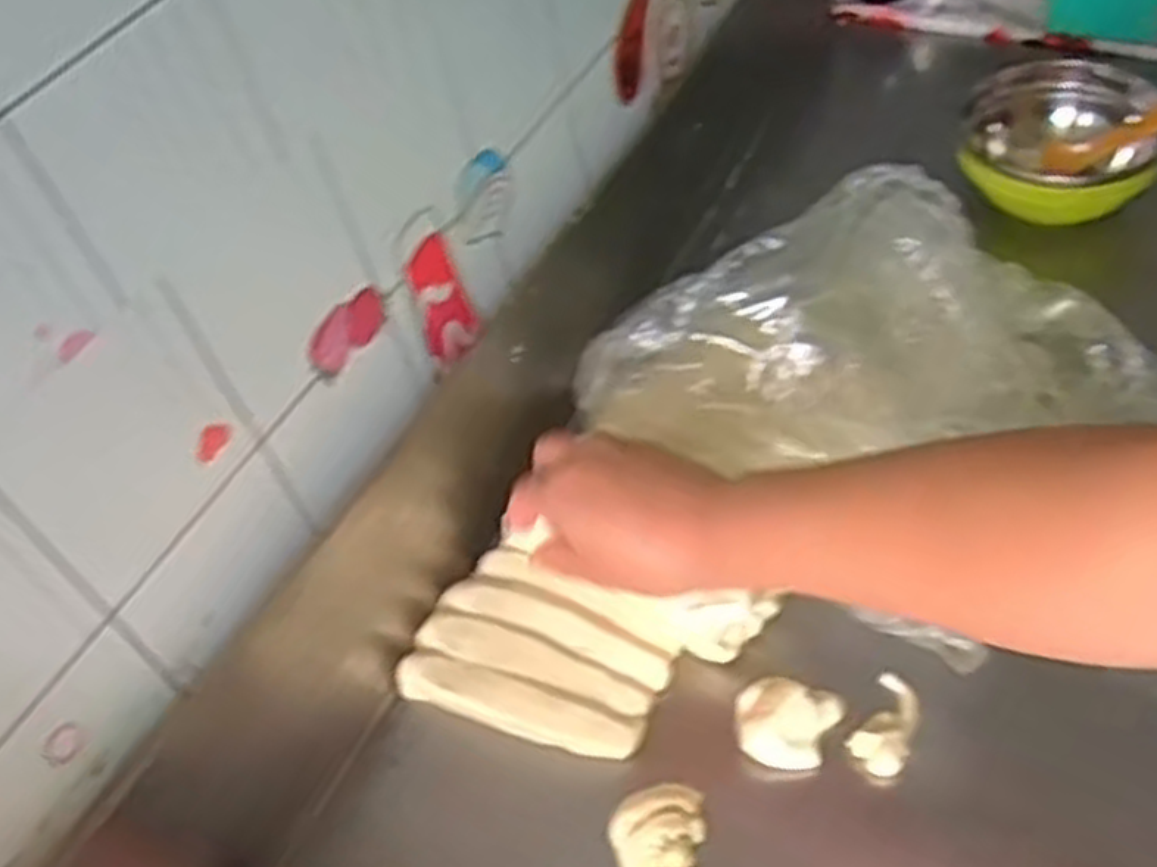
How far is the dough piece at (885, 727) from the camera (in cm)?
55.1
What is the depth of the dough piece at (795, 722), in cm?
54.9
